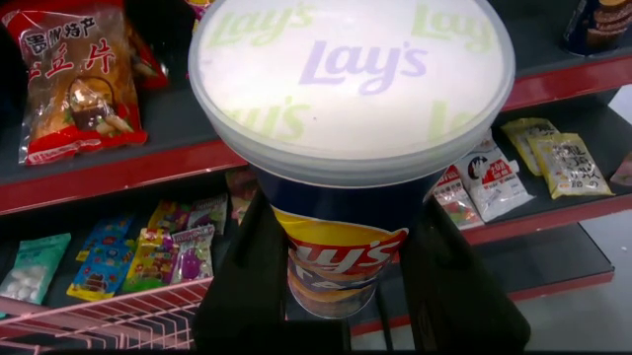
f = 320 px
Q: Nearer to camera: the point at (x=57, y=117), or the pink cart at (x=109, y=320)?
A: The nearer one is the point at (x=57, y=117).
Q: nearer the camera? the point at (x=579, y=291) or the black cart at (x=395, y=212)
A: There isn't a black cart in this view.
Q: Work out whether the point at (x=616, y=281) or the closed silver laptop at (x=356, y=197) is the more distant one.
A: No closed silver laptop in view, so I can't say.
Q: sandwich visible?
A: Nope.
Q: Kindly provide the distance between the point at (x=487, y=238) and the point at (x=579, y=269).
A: Straight line: 55.8 cm.
